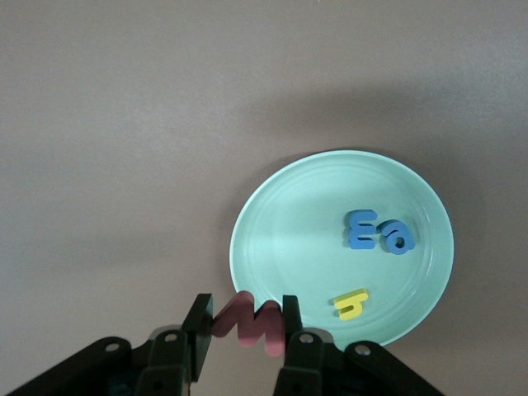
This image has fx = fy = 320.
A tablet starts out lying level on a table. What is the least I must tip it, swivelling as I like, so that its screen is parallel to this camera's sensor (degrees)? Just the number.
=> 15
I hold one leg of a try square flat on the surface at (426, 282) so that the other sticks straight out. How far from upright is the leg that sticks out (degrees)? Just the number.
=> 43
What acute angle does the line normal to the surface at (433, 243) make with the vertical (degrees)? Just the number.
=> 47
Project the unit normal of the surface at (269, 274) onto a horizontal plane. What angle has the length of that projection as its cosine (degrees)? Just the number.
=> 74
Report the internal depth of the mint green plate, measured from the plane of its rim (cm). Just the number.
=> 2
